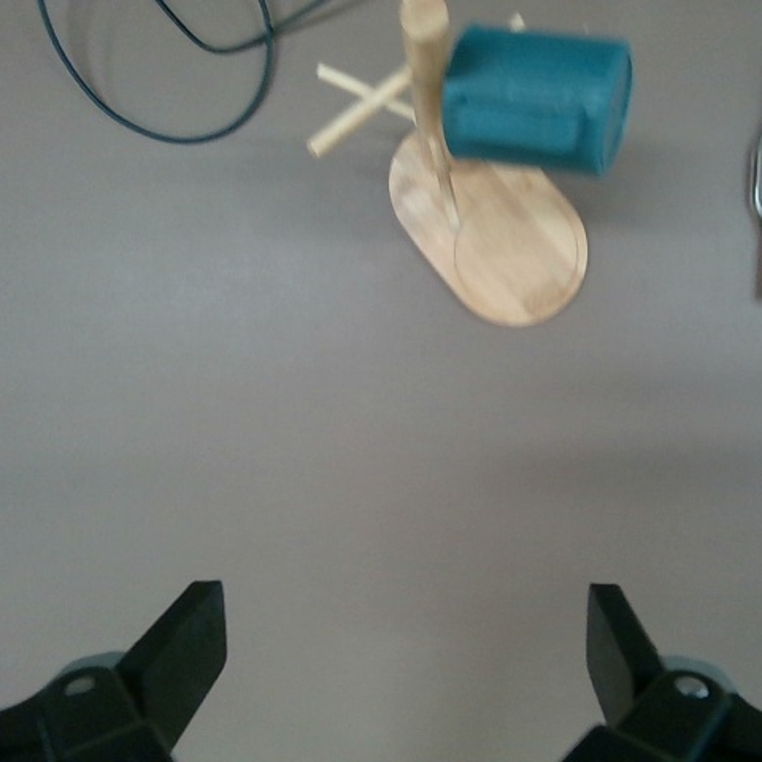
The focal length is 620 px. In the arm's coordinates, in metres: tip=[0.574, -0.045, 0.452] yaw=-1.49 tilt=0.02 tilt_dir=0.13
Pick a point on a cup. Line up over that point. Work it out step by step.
Cup: at (535, 99)
Spot straight below the gripper: (436, 419)
Offset right in the picture ≈ 0.064 m
Offset up in the picture ≈ 0.211 m
Picture right, in the arm's axes = (cos(yaw), sin(yaw)) = (cos(-1.49), sin(-1.49)) = (0.081, -0.997)
Picture up, in the arm's axes = (-sin(yaw), cos(yaw)) = (0.997, 0.081)
Move = offset right × picture right + offset up × picture up = 0.064 × (0.081, -0.997) + 0.211 × (0.997, 0.081) = (0.216, -0.047) m
Goal = tip + move = (0.574, -0.045) + (0.216, -0.047) = (0.790, -0.092) m
Length of the move = √(0.216² + (-0.047)²) = 0.221 m
Lined up before the move (within 0.02 m)? 0.221 ≥ 0.02, so no
